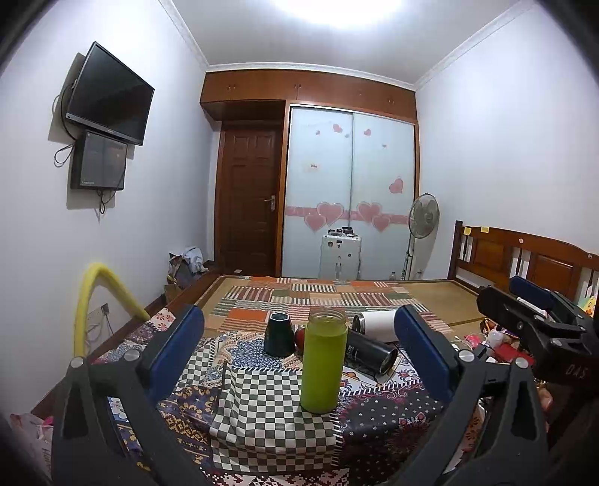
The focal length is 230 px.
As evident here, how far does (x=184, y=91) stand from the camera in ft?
5.524

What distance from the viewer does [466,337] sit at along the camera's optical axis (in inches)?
30.87

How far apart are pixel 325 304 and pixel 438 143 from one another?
77.71 inches

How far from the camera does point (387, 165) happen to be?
2.340 metres

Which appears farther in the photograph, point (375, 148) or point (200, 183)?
point (200, 183)

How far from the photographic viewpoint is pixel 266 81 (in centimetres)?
212.1

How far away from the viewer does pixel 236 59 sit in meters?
1.934

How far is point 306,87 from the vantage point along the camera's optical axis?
84.86 inches

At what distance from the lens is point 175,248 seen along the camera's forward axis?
2.017 m

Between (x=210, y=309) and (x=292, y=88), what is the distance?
2335 mm

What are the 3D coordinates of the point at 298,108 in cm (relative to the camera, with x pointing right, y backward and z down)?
(-1.9, -223.8, -145.9)

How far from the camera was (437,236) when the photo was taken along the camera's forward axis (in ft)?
6.549

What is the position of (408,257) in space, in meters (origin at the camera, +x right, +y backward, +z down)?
(1.117, -2.177, 0.173)

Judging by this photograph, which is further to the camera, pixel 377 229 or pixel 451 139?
pixel 377 229

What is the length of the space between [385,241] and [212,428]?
2.481 meters

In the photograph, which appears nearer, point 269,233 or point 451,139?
point 451,139

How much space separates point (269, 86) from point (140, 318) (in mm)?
2547

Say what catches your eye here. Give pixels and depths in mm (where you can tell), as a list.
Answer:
- green cup (323, 361): 283 mm
- black cup (369, 351): 406 mm
- white cup (376, 324): 494 mm
- yellow tube (82, 302)
- patchwork cloth (262, 419): 274 mm
- woven mat (431, 295): 1337 mm
